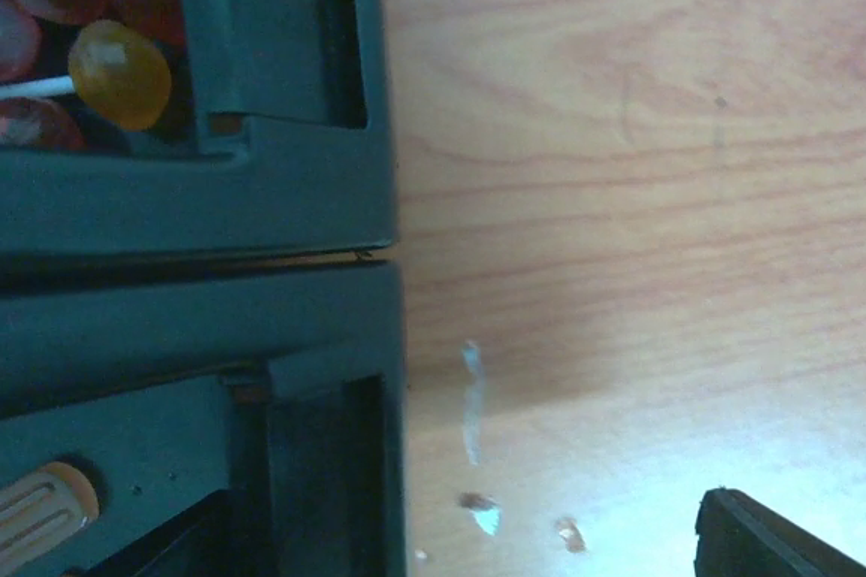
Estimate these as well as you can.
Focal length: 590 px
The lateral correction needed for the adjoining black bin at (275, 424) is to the left.
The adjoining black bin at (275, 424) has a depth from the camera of 72 mm.
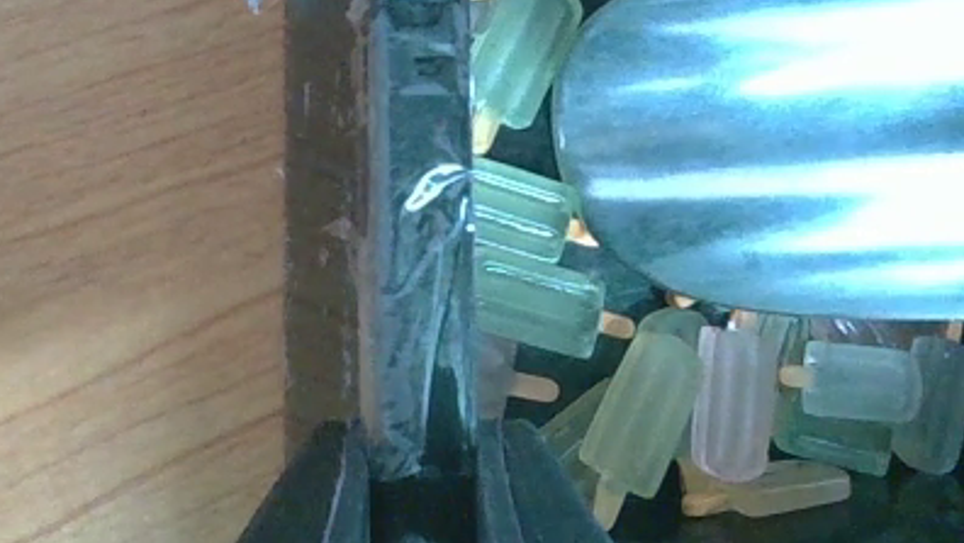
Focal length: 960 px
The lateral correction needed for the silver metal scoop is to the right.
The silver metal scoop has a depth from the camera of 136 mm.
